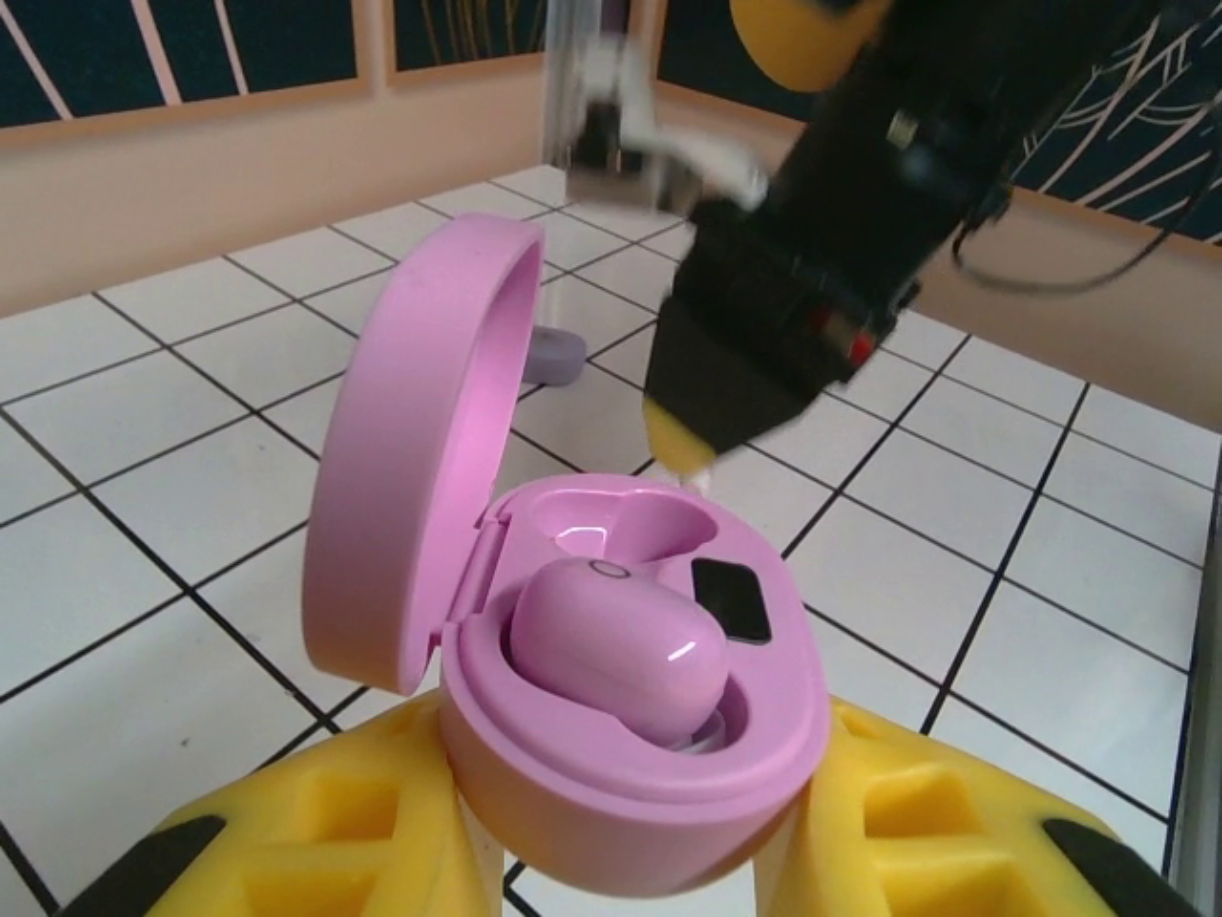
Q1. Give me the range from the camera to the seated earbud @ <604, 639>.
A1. It's roughly 6.8 centimetres from the lens.

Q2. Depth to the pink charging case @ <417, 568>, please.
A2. Roughly 6.6 centimetres.

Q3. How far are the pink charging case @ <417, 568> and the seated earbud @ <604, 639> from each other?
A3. Around 1.8 centimetres.

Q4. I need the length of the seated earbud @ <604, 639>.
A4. 2.1 centimetres, roughly.

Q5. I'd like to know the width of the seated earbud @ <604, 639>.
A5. My estimate is 1.3 centimetres.

